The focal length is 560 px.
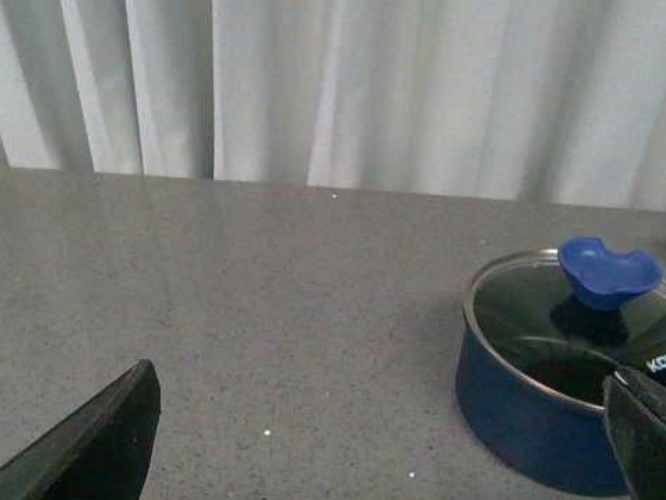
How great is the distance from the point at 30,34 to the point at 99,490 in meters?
0.777

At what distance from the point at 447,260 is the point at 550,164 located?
236 millimetres

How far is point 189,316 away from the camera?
0.504m

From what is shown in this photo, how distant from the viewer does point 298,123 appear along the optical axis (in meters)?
0.731

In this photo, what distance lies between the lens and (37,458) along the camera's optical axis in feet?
0.236

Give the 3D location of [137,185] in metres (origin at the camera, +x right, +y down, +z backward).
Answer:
(-0.267, -0.088, -0.759)

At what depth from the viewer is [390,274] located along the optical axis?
0.575 meters

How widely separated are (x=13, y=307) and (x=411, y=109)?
500 millimetres

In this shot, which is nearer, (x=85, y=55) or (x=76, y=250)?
(x=76, y=250)

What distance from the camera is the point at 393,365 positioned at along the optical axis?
0.456 metres

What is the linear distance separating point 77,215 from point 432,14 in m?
0.483

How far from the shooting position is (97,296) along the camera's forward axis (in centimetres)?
52.9

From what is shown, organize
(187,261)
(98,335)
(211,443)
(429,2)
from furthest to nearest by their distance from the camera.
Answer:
(429,2) → (187,261) → (98,335) → (211,443)

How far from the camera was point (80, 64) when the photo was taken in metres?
0.678

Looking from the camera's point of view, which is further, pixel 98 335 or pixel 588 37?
pixel 588 37

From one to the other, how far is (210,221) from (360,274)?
8.26 inches

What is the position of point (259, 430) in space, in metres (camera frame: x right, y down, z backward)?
(-0.052, 0.128, -0.390)

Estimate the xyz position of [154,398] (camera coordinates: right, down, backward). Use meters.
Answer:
(-0.032, 0.027, -0.099)

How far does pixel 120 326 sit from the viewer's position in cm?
49.1

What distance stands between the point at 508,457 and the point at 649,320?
13.8 centimetres

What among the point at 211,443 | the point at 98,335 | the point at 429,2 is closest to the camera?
the point at 211,443

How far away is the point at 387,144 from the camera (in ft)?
2.415

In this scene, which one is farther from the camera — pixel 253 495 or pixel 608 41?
pixel 608 41
